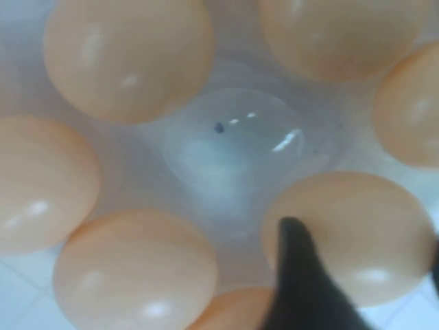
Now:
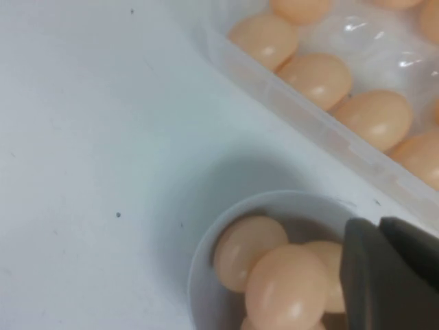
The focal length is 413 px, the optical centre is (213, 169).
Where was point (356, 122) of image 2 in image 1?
out of view
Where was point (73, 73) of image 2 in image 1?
out of view
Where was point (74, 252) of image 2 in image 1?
out of view
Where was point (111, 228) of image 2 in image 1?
out of view
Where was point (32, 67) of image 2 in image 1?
out of view
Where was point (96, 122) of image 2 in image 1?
out of view
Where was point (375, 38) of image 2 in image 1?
out of view
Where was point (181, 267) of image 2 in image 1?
out of view
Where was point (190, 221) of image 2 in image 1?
out of view
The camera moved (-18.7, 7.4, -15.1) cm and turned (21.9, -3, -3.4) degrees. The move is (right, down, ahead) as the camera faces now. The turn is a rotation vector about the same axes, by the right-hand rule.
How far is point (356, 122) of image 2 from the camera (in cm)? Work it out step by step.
Match in image 1: out of view, so can't triangulate
Depth ≈ 27.0 cm
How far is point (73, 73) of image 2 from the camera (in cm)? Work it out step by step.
Match in image 1: out of view, so can't triangulate
Depth ≈ 33.6 cm
